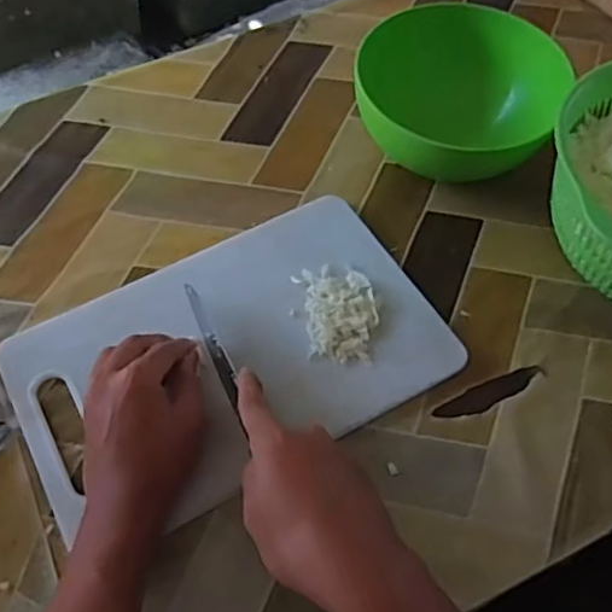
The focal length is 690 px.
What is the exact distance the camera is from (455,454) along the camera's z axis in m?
0.522

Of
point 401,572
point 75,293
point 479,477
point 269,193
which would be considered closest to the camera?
point 401,572

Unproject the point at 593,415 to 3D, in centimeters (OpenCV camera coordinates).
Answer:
(21.5, 8.2, 54.8)

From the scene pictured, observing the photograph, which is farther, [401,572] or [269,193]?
[269,193]

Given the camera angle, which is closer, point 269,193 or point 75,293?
point 75,293

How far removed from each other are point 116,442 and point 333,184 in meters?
0.326

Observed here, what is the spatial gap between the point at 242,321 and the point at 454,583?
24.1cm

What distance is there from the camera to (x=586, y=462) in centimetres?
52.6

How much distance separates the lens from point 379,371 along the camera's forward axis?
1.791 feet

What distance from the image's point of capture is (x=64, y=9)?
79.63 inches

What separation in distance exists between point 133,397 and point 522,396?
29.6cm

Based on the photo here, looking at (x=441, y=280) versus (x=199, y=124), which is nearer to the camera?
(x=441, y=280)

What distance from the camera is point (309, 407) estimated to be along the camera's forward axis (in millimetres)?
528

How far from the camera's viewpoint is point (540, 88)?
2.050 feet

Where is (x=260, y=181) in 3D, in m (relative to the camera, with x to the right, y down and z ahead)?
(-0.045, -0.119, 0.649)

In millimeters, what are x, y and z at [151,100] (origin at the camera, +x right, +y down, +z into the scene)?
(-160, -211, 690)

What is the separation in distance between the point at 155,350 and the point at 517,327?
11.62 inches

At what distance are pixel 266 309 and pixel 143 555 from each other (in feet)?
0.720

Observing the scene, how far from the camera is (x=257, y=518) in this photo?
0.414 m

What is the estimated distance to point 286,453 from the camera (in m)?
0.412

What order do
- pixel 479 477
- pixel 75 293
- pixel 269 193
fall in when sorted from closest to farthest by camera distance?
pixel 479 477 < pixel 75 293 < pixel 269 193

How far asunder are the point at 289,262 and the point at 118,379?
0.651ft

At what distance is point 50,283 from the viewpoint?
0.578 m
